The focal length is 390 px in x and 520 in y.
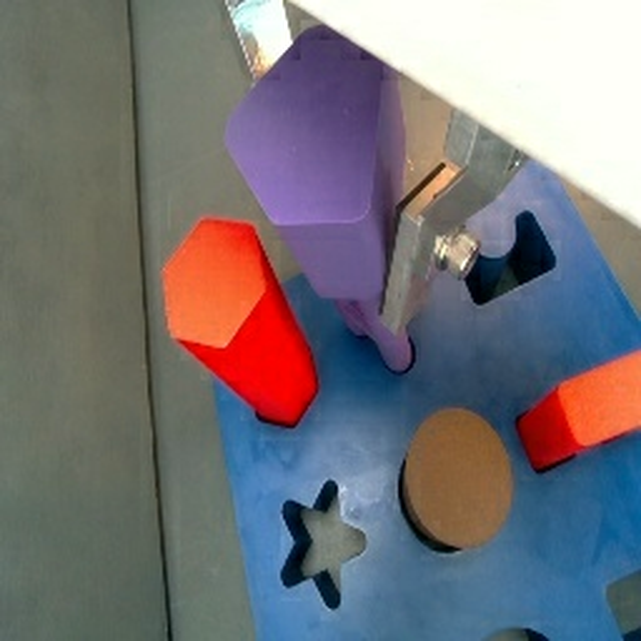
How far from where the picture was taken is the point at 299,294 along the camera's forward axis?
9.68 inches

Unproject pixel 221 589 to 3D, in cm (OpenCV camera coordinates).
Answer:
(-5.9, 13.0, 25.3)

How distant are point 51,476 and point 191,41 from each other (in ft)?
1.107

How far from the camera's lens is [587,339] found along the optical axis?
0.206m

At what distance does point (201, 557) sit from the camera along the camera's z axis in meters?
0.261

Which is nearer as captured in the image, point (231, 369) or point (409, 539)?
point (231, 369)

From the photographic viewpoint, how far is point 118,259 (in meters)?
0.318

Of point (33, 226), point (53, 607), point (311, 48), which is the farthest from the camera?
point (33, 226)

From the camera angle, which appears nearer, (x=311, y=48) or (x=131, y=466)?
(x=311, y=48)

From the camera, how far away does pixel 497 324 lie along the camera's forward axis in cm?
21.8

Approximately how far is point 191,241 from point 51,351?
0.585 ft

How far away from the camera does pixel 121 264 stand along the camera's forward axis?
1.040ft

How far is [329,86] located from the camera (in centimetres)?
13.0

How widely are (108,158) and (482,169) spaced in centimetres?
34.0

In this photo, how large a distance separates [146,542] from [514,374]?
0.789ft

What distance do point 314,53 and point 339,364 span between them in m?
0.129

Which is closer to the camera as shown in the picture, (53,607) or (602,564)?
(602,564)

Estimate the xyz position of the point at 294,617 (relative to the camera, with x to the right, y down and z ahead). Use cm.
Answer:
(-0.9, 11.1, 19.6)

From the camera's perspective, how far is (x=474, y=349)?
0.709 ft

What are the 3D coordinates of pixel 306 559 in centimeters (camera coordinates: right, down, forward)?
(-0.4, 11.3, 24.9)

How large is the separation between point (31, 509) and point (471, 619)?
0.800ft

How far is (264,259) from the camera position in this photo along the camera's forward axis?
146 mm

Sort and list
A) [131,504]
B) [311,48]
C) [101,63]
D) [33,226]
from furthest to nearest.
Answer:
[101,63] → [33,226] → [131,504] → [311,48]
